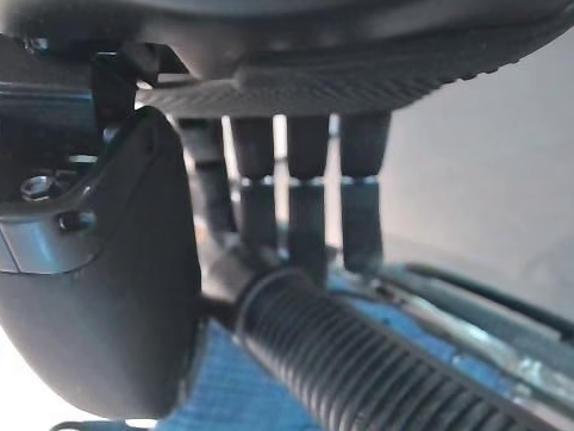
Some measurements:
What is the distance between the camera and the point at column 331, row 426 (cm)? Round it. Return JSON. Answer: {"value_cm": 6}
Find out if the point at column 126, row 362 is farther than 13 centimetres from the camera
Return JSON. Answer: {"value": false}
Along the viewing direction, how far away is the point at column 451, row 373 (cm)? Round it. Return JSON. Answer: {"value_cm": 6}
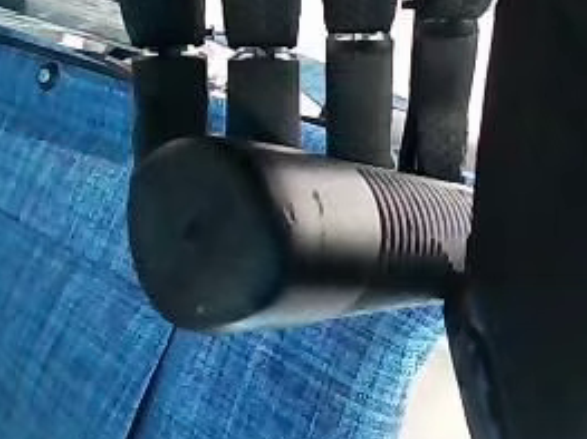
What is the distance between the camera and the point at column 518, row 257 (cm)? Round it. Return JSON. Answer: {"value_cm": 7}
Find out if the point at column 83, row 324 is farther than 20 centimetres from the camera
Return JSON. Answer: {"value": true}
Along the viewing direction, how far away is the point at column 518, row 65 (cm)? Round it. Return JSON. Answer: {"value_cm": 7}
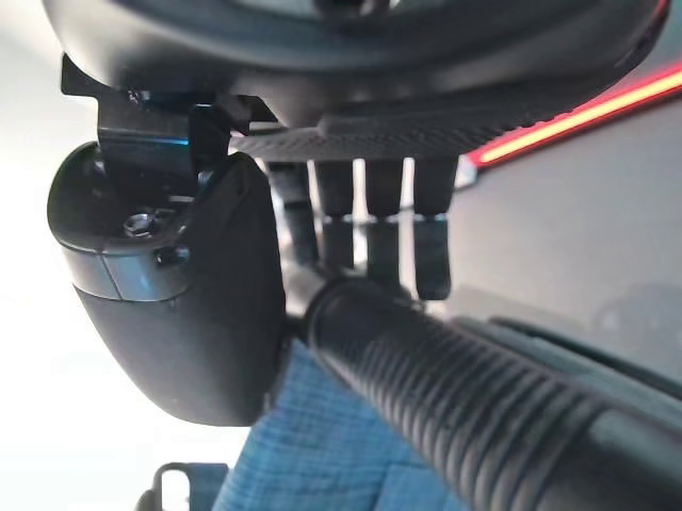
What is the distance between the camera and the point at column 274, row 154 (cm)? Round it. Return JSON. Answer: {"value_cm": 9}
Find out if the point at column 215, row 243 is farther than 10 centimetres from the camera
Return JSON. Answer: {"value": false}
Along the viewing direction, how far away is the point at column 211, row 142 (cm)? Round it. Return JSON. Answer: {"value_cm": 7}
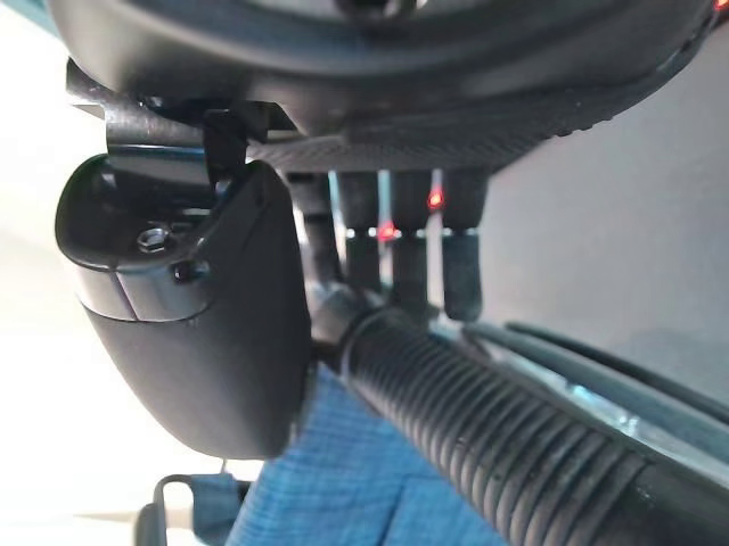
What is the distance between the camera and the point at column 203, row 87 (cm)? Round it. Return JSON. Answer: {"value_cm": 6}
Find out if the point at column 360, row 524 is farther than 30 centimetres from the camera
Return JSON. Answer: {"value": false}
Along the viewing direction, how far away is the point at column 571, row 104 (cm)? Round it. Return JSON. Answer: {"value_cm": 6}
